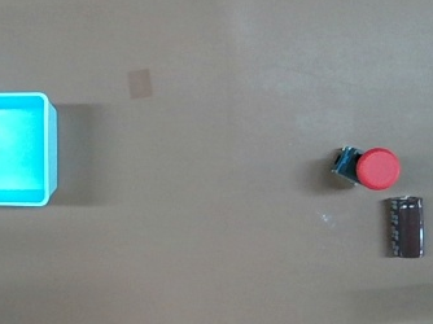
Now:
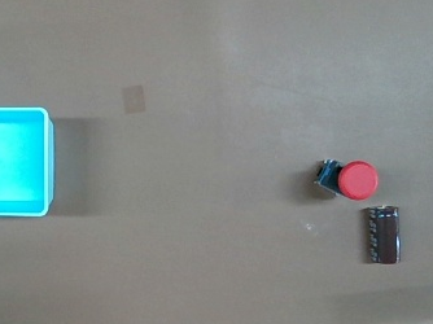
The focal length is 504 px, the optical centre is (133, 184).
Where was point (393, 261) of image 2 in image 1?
[416, 255]
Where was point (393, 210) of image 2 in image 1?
[416, 201]
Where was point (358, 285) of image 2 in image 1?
[378, 280]
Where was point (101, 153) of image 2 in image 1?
[106, 140]
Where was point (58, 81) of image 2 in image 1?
[61, 65]
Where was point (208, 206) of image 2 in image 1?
[217, 196]
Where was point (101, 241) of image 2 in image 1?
[106, 232]
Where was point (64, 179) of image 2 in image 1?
[67, 167]
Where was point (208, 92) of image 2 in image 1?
[218, 76]
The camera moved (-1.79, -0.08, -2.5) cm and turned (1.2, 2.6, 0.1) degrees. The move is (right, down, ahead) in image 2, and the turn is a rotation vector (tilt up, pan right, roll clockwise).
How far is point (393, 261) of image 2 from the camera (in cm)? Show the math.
In image 1: (416, 255)
Lens distortion: small
With the camera's turn undone = (416, 255) rotated by (-1.2, -2.6, -0.1) degrees = (388, 264)
Parallax in x = 388 - 393 = -5 px, too small to triangulate
Depth by eye ≈ 55.0 cm
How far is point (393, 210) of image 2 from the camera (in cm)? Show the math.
In image 1: (416, 201)
Lens distortion: small
With the camera's turn undone = (416, 201) rotated by (-1.2, -2.6, -0.1) degrees = (387, 211)
Parallax in x = 387 - 393 = -6 px, too small to triangulate
Depth by eye ≈ 55.2 cm
